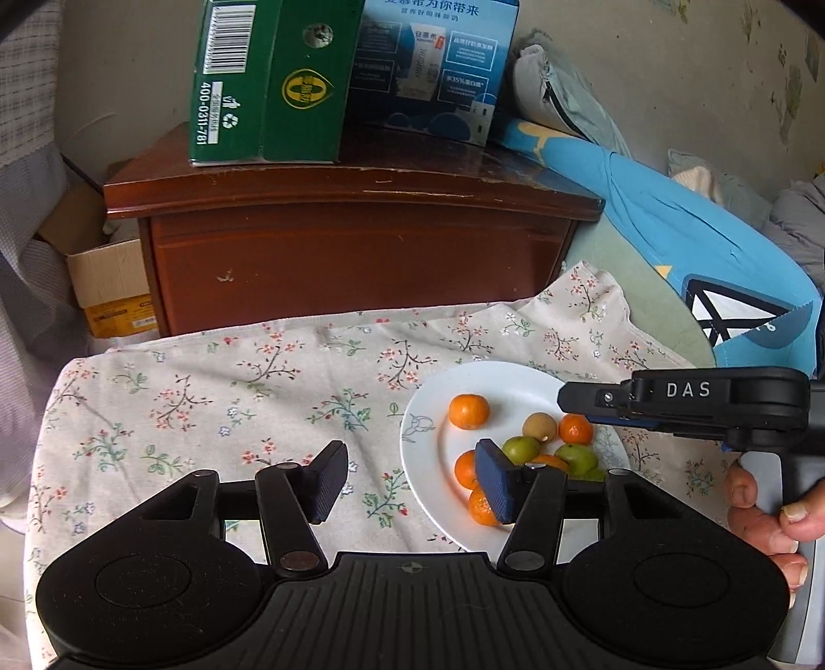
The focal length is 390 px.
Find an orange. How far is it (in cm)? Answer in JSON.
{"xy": [468, 411], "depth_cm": 29.8}
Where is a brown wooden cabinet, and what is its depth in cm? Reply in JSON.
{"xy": [361, 243], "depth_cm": 32.6}
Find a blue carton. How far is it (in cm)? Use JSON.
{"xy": [433, 67], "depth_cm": 41.6}
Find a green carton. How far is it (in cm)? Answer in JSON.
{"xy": [268, 83], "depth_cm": 19.8}
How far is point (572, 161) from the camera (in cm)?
41.3
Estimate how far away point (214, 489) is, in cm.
8.1
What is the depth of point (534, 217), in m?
0.377
